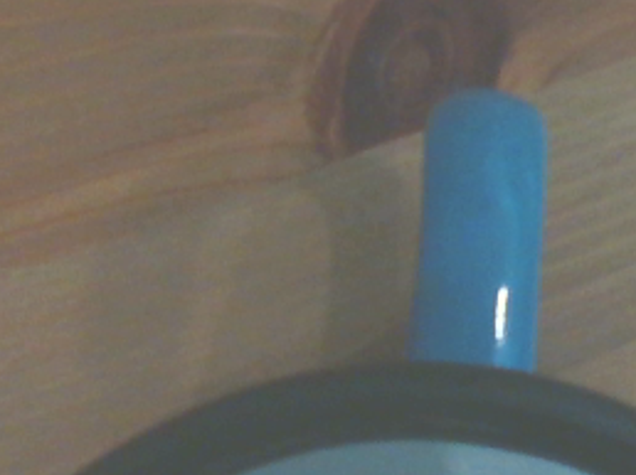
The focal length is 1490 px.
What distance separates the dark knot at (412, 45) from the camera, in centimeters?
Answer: It's about 19.7 cm away.
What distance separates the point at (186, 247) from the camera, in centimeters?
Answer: It's about 20.0 cm away.
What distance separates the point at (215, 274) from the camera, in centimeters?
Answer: It's about 20.0 cm away.
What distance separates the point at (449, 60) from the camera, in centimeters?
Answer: It's about 19.6 cm away.
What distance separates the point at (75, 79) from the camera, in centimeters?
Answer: It's about 20.1 cm away.
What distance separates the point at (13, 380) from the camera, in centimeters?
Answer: It's about 20.2 cm away.
